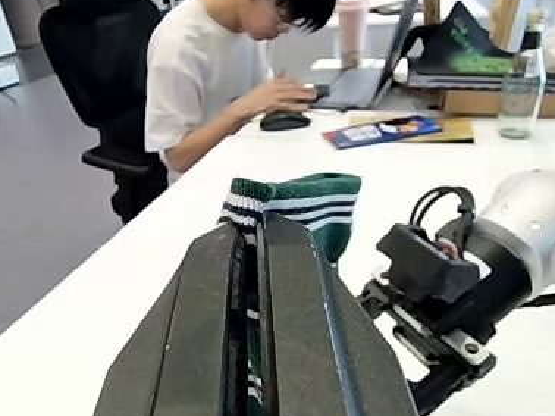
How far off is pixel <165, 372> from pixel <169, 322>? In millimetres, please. 8 mm
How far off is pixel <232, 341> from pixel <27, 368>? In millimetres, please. 428 mm
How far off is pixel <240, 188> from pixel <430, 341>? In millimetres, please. 197 mm
